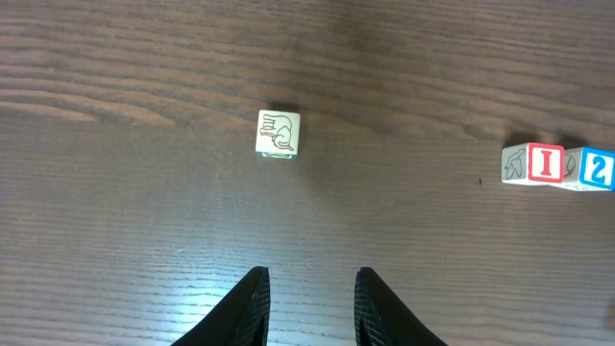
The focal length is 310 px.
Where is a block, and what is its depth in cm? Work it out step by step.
Position in the image: (279, 123)
Edges: (275, 156), (280, 111)
Size in pixels = sqrt((280 - 275)**2 + (156 - 111)**2) = 45 px
Real size ~ 3.3 cm
Distance from the camera = focal length * real size / size in pixels = 310 * 3.3 / 45 = 22.7 cm
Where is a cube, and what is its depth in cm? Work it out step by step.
Position in the image: (588, 161)
Edges: (584, 147), (584, 190)
Size in pixels = 190 - 147 = 43 px
Real size ~ 3.5 cm
Distance from the camera = focal length * real size / size in pixels = 310 * 3.5 / 43 = 25.2 cm
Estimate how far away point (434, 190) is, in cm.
26.1
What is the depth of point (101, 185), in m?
0.241
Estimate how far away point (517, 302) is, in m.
0.259
